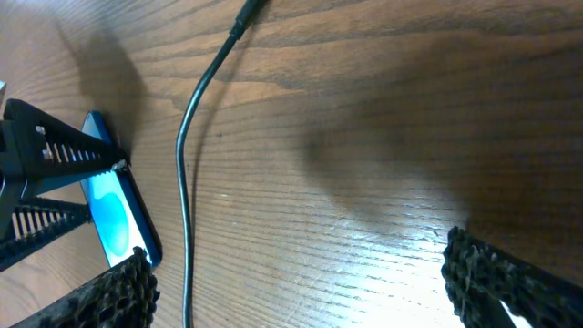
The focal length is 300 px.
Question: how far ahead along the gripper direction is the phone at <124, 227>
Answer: 12.1 cm

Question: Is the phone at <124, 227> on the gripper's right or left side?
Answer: left

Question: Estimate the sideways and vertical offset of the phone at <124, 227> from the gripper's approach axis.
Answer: left by 13.3 cm; down by 7.5 cm

